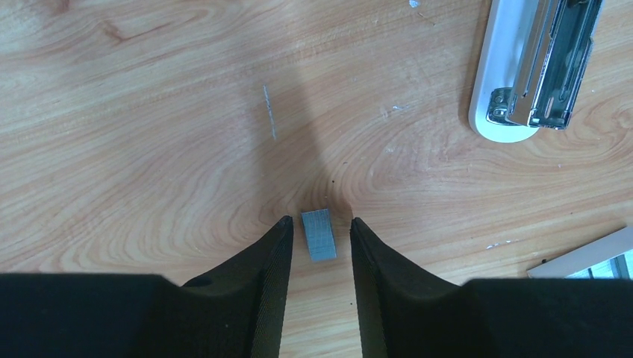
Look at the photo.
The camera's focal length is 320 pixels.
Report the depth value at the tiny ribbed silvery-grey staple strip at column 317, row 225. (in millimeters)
Approx. 151 mm
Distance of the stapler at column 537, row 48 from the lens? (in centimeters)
Approx. 10.8 cm
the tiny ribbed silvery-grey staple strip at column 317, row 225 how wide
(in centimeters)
Approx. 1.3 cm
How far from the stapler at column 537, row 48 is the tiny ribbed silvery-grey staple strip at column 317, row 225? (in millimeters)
Approx. 109 mm
